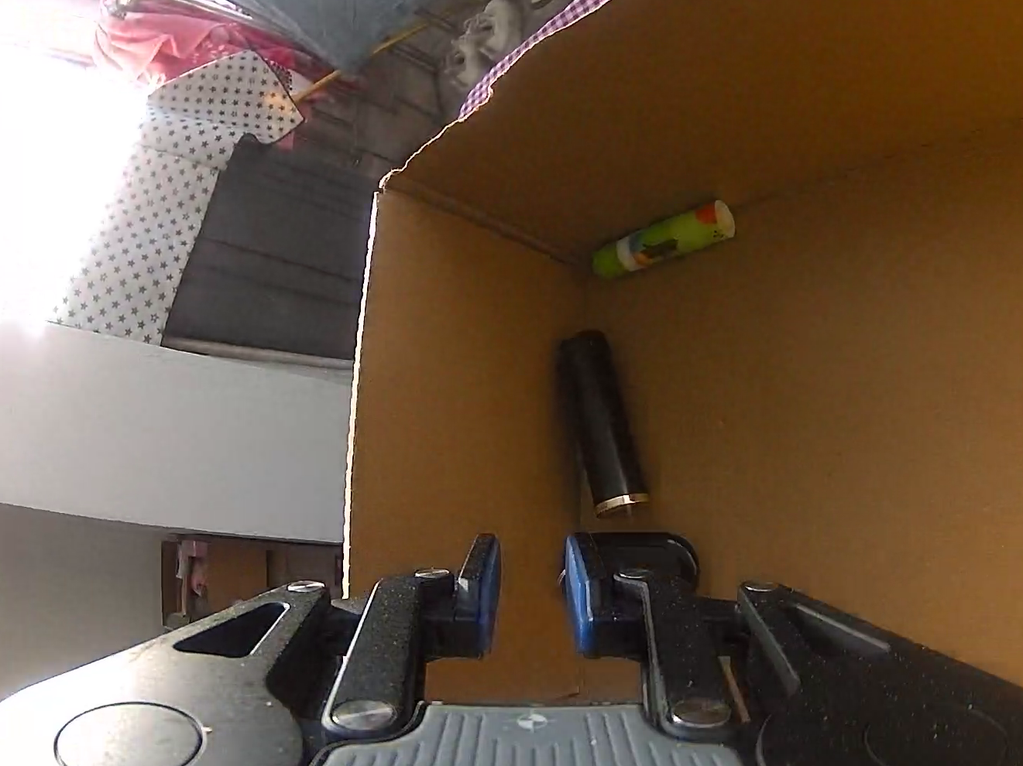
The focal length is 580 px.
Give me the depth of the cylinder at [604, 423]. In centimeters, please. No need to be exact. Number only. 22
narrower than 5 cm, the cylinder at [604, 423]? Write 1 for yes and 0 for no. 1
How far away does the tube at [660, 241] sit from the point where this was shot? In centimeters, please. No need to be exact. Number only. 21
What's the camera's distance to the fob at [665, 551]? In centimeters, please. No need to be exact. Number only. 20
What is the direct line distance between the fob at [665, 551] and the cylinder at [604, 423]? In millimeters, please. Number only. 54
